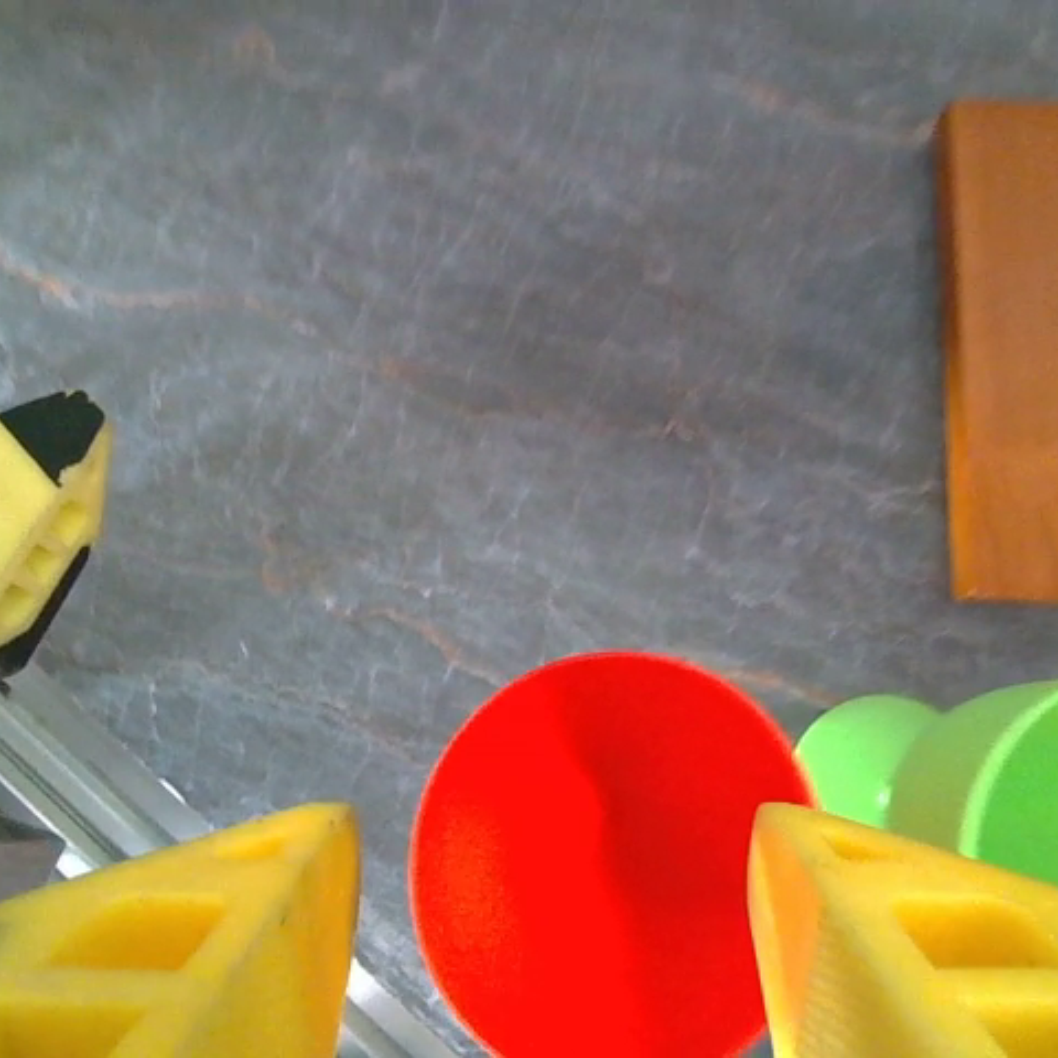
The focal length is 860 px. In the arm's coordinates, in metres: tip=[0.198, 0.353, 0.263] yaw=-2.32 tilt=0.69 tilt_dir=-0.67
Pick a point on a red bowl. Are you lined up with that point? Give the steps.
Red bowl: at (580, 975)
Going straight down, the gripper lands at: (598, 759)
Error right in the picture ≈ -0.002 m
Error up in the picture ≈ -0.043 m
Picture right, in the arm's axes = (cos(yaw), sin(yaw)) = (cos(-2.32), sin(-2.32)) = (-0.681, -0.732)
Picture up, in the arm's axes = (-sin(yaw), cos(yaw)) = (0.732, -0.681)
Move = error right × picture right + error up × picture up = -0.002 × (-0.681, -0.732) + (-0.043) × (0.732, -0.681) = (-0.030, 0.031) m
Target = tip + move = (0.198, 0.353) + (-0.030, 0.031) = (0.168, 0.384) m
Length of the move = √((-0.030)² + 0.031²) = 0.043 m
Lined up (within 0.02 m)? 0.043 ≥ 0.02, so no
